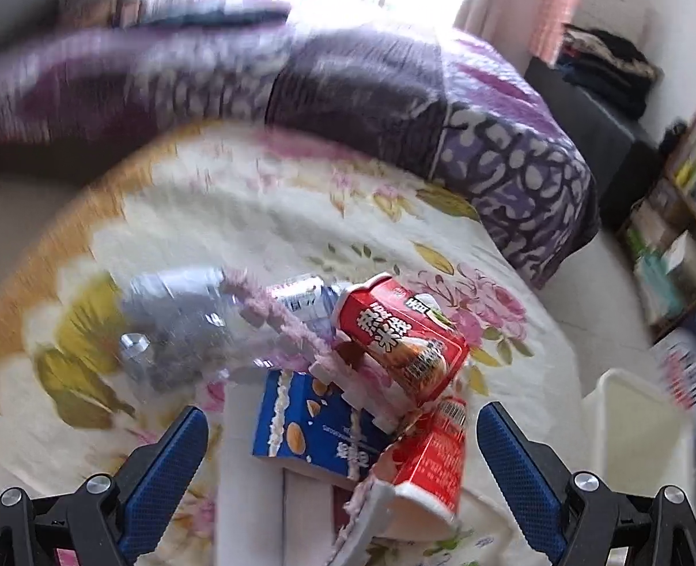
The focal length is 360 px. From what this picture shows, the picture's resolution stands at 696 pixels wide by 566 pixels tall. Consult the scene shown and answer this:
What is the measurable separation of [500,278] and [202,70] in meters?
0.54

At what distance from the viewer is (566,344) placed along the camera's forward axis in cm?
33.7

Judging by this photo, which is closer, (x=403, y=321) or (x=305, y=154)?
(x=403, y=321)

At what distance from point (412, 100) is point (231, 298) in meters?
0.40

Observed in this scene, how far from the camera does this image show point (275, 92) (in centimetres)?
47.3

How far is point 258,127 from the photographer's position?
19.26 inches

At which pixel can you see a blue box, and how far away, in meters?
(318, 434), 0.186 meters

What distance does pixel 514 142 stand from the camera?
0.47 meters

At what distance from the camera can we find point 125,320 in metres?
0.26

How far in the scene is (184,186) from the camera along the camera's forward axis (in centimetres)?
36.2

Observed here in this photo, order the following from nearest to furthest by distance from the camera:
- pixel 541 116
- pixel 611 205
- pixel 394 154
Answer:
pixel 394 154
pixel 541 116
pixel 611 205

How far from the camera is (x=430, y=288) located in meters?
0.34

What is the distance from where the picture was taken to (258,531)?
167 mm

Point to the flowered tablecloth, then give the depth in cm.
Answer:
[246,220], 34.7 cm

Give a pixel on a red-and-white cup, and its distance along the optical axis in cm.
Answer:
[434, 468], 17.0 cm

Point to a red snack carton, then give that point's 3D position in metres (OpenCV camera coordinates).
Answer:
(402, 338), at (0.032, 0.033, 0.208)

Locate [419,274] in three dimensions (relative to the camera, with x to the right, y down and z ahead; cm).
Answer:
(7.0, -0.9, 34.5)

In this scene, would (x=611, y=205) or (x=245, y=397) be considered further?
(x=611, y=205)

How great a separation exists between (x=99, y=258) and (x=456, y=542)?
387 mm

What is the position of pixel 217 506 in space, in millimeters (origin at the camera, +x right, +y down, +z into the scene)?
(-79, 133, 172)

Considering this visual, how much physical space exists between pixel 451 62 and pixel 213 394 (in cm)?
82.0

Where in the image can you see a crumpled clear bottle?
[177, 324]
